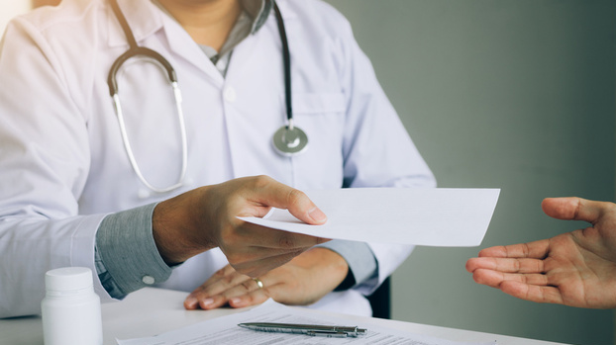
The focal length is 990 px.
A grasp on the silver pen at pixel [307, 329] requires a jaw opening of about 0.010 m.
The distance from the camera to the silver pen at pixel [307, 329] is 1.032 m.
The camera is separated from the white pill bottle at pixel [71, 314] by 0.985 m.
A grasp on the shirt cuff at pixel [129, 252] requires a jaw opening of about 0.073 m.
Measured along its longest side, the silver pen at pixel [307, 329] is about 0.132 m.
